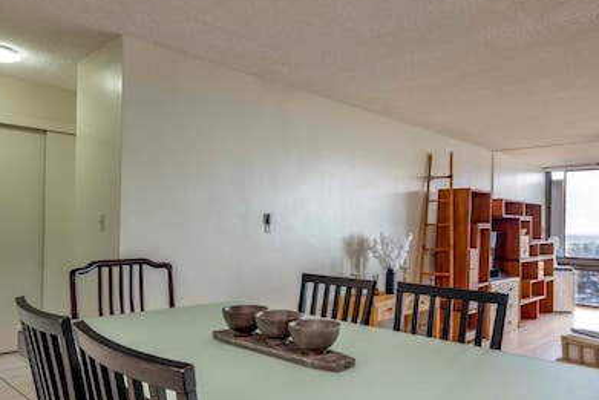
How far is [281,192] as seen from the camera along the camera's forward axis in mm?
3957

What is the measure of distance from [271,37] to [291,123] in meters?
1.10

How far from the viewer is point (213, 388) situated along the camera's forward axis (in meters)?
1.13

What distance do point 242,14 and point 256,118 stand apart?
1155mm

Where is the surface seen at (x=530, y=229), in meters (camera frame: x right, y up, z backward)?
(3.71, -0.46, -7.13)

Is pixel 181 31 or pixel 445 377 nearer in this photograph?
pixel 445 377

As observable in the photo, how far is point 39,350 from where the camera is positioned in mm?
1217

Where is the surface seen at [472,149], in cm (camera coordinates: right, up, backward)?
(239, 69, -630)

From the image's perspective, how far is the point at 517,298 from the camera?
6.21m

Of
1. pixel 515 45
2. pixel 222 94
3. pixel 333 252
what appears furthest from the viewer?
pixel 333 252

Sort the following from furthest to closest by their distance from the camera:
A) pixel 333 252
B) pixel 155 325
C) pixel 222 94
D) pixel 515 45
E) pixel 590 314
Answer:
pixel 590 314
pixel 333 252
pixel 222 94
pixel 515 45
pixel 155 325

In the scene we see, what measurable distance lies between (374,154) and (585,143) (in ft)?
10.2

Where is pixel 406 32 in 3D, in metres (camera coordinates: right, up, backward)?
(0.65, 0.99, -2.83)

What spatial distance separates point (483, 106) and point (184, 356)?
3827 mm

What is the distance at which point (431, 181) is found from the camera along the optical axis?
5583 millimetres

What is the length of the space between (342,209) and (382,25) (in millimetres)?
2053

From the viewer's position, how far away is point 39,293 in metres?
4.53

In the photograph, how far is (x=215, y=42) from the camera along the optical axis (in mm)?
3176

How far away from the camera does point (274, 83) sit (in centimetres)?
396

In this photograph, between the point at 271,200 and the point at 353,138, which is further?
the point at 353,138

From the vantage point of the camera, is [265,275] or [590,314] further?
[590,314]

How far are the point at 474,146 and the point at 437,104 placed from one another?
2222mm

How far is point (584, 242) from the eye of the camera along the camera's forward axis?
26.1ft
